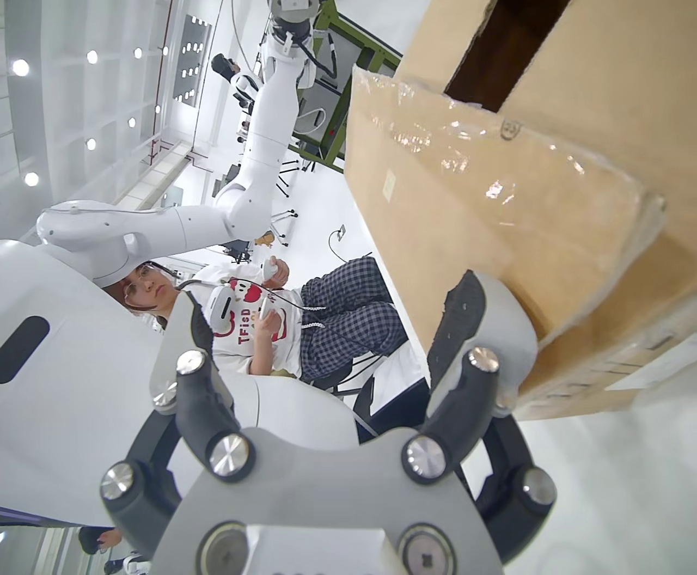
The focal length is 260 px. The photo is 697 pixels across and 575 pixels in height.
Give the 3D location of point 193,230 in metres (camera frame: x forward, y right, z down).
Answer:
(0.488, -0.270, -0.092)

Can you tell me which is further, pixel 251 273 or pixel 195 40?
pixel 195 40

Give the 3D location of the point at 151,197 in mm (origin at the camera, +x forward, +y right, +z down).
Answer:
(5138, -3718, -1632)

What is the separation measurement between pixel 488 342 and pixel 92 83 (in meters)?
6.185

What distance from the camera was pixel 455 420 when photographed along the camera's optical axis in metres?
0.062

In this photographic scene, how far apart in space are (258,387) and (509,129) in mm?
417

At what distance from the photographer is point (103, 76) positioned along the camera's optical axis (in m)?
3.901

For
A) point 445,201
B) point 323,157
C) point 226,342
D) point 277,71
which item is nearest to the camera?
point 445,201

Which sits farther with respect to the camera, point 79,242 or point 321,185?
point 321,185

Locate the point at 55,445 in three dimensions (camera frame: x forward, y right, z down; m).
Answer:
(0.210, -0.249, 0.148)

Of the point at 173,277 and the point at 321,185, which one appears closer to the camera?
the point at 173,277

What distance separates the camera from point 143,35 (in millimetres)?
4373

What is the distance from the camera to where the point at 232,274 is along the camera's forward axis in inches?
38.16

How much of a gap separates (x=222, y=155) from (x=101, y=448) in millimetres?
6546

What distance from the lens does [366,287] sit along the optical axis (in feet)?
2.855

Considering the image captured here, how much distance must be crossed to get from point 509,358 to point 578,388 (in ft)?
0.198

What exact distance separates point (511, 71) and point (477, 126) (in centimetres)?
27.6

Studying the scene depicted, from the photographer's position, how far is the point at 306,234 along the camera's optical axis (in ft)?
10.368

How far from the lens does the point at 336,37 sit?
1294 millimetres

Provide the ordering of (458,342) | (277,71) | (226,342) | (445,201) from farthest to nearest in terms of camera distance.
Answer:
(226,342)
(277,71)
(445,201)
(458,342)

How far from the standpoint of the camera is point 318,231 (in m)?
2.804

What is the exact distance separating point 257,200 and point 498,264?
0.519 metres

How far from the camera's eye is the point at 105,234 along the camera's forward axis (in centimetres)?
39.3
